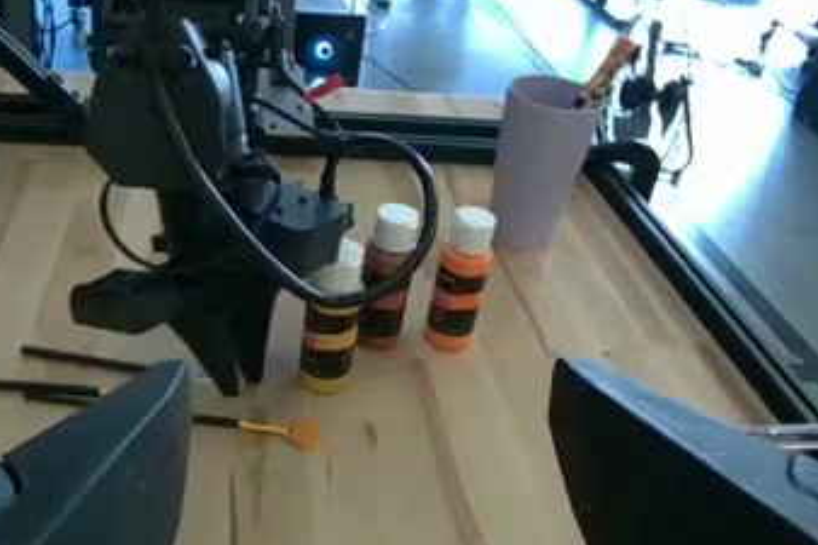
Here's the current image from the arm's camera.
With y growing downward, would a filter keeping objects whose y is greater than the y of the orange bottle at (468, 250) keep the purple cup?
no
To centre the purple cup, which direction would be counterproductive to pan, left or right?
left
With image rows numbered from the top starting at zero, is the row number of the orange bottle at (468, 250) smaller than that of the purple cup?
no
